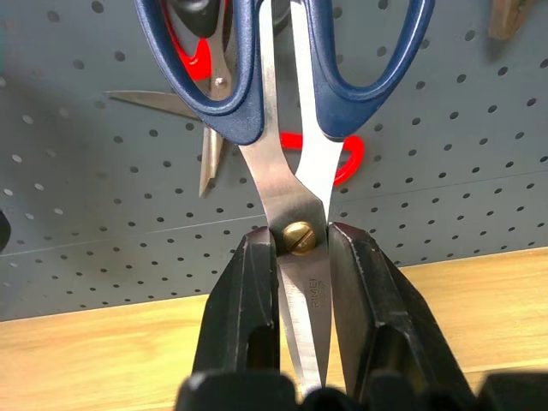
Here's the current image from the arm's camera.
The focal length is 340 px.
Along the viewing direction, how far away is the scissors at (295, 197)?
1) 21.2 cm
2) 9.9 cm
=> 2
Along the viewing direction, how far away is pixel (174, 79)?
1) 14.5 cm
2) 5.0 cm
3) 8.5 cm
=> 3
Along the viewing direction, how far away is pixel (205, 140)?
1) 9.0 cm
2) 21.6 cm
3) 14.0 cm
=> 2
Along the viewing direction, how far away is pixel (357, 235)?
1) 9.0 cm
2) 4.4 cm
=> 1
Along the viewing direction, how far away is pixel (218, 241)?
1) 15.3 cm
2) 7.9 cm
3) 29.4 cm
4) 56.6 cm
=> 3
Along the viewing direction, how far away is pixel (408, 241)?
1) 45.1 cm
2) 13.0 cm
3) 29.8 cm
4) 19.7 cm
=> 3
